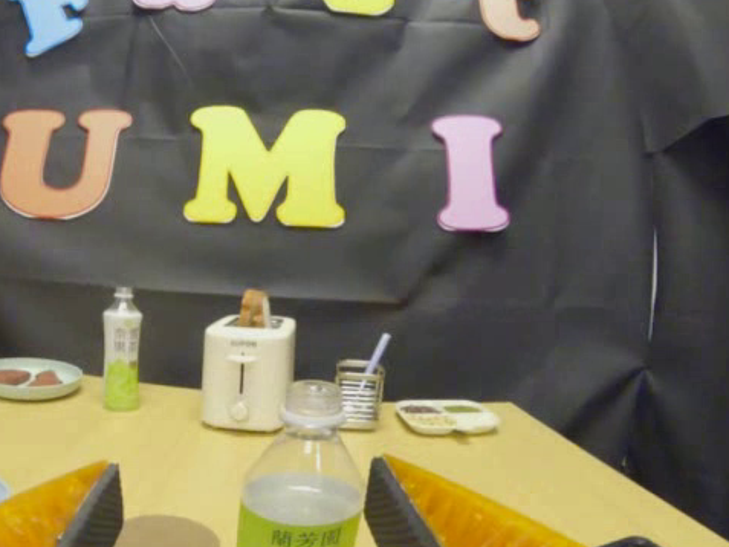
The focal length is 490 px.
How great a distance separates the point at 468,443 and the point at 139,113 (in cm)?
95.1

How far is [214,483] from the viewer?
0.449m

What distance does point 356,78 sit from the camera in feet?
3.235

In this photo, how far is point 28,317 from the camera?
2.792 feet

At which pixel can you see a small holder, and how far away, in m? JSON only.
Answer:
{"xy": [359, 393], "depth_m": 0.672}

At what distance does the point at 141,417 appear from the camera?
2.027 ft

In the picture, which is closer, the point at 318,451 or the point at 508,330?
the point at 318,451

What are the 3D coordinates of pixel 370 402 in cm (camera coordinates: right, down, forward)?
(1.4, 20.6, 67.3)

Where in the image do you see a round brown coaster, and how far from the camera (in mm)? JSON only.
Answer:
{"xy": [165, 543], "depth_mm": 316}

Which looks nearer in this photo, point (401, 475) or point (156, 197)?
point (401, 475)

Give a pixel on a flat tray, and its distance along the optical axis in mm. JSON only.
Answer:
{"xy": [447, 416], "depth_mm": 713}

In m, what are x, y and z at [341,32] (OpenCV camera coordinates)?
(-0.022, -0.615, 0.982)

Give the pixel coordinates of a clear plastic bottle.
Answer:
(295, 537)

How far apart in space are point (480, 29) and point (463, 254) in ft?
2.007

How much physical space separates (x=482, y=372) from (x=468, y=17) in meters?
0.917

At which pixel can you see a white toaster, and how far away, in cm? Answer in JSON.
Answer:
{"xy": [246, 372], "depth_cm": 63.0}

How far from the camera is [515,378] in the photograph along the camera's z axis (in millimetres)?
975

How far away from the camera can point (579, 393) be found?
3.098 ft

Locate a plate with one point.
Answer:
(26, 378)

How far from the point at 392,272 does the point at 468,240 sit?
175mm

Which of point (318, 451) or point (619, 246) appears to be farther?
point (619, 246)

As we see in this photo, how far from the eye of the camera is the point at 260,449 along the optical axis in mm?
566

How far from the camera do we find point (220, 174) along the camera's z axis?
0.940 meters
